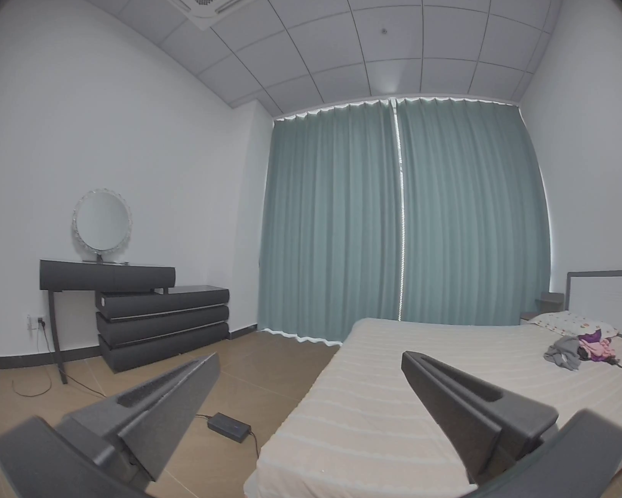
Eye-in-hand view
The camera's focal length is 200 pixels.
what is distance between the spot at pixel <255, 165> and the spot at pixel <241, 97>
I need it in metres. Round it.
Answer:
0.97 metres
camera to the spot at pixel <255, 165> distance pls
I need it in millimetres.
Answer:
2332 millimetres
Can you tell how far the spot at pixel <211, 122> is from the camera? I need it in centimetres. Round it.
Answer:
204 centimetres
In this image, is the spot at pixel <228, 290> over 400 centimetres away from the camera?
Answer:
no
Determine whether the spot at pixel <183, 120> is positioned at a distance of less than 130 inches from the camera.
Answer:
yes
